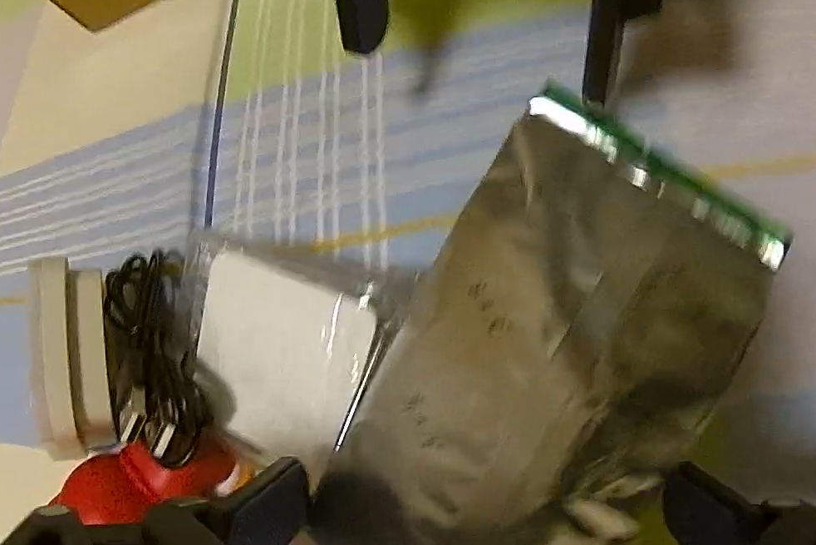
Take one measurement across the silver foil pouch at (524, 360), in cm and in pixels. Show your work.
Actual span: about 7.3 cm
Opposite edges: (414, 293), (681, 457)
Apparent span = sqrt((681 - 414)^2 + (457 - 293)^2) = 313 px
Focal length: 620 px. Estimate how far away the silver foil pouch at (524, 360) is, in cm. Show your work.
Distance = focal length * actual span / apparent span = 620 * 7.3 / 313 = 14.5 cm
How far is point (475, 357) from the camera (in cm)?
13.9
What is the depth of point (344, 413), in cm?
15.7
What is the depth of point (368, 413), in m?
0.143
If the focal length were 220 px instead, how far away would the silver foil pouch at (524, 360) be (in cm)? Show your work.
Distance = focal length * actual span / apparent span = 220 * 7.3 / 313 = 5.1 cm
